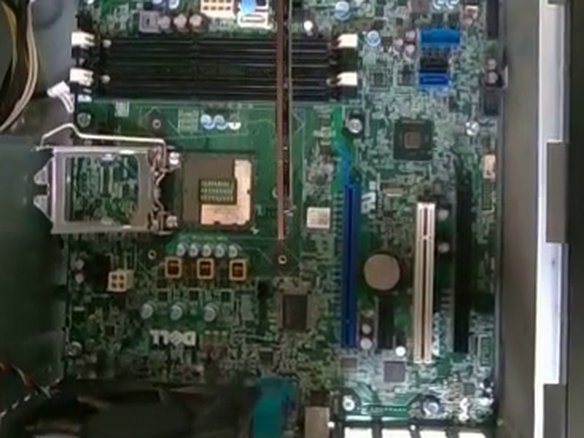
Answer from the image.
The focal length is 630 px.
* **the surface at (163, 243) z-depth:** 0.369 m
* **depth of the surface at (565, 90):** 0.193 m
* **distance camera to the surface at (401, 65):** 0.349 m
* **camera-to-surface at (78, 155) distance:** 0.350 m
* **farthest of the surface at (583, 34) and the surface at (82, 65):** the surface at (82, 65)
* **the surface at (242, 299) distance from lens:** 0.366 m
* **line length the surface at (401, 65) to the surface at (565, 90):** 0.164 m
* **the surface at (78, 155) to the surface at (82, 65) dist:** 0.053 m
